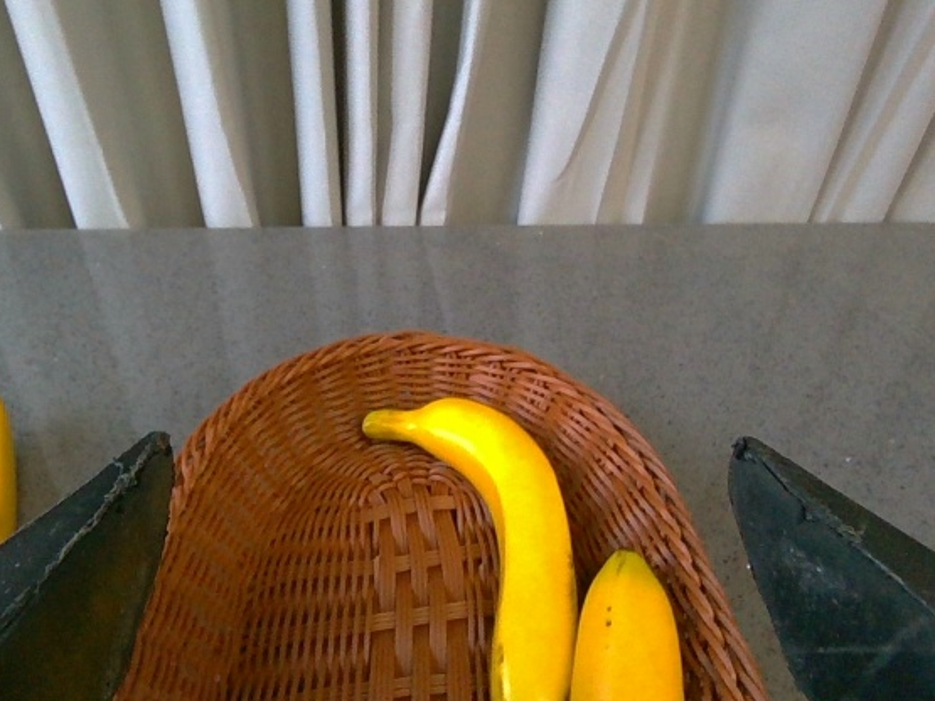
1. Swiping the yellow banana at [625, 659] away from the gripper: right or left, from the camera's view?
right
2. If you cut the picture in two and binned the half with the yellow banana, which half, left or right, did you bin?
right
